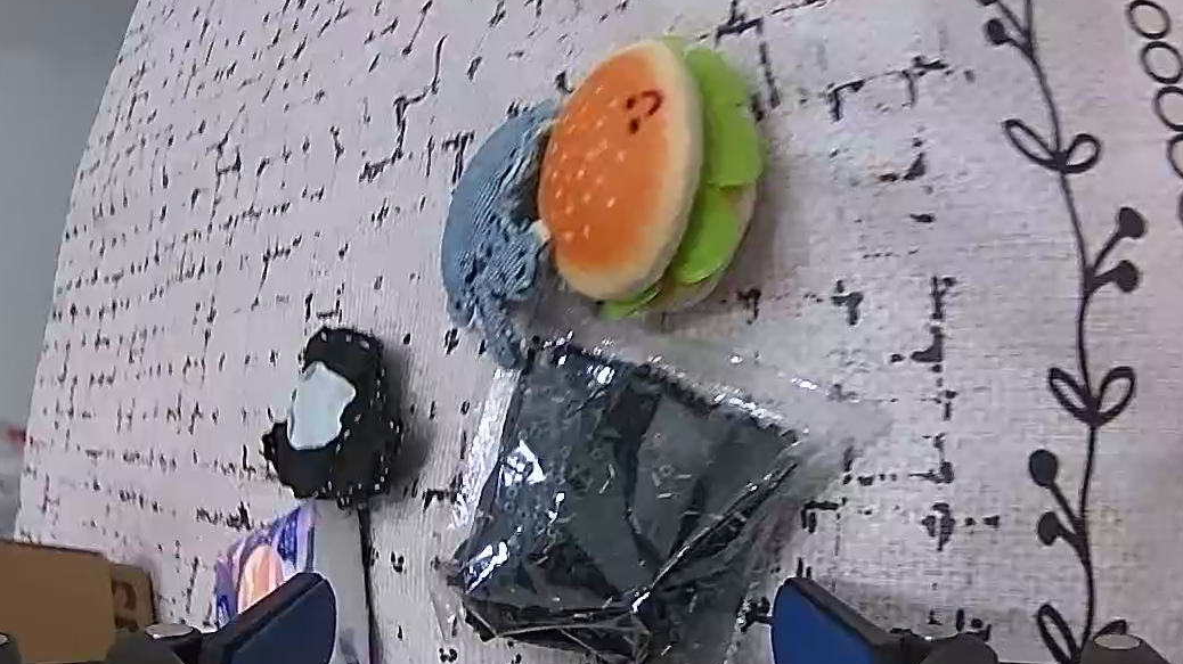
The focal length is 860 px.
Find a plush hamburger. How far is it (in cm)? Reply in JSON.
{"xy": [651, 167], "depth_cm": 15.4}
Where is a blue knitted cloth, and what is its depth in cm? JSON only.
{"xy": [492, 245], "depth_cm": 19.1}
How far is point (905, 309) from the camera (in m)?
0.154
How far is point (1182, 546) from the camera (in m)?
0.118
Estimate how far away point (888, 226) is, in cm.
15.5
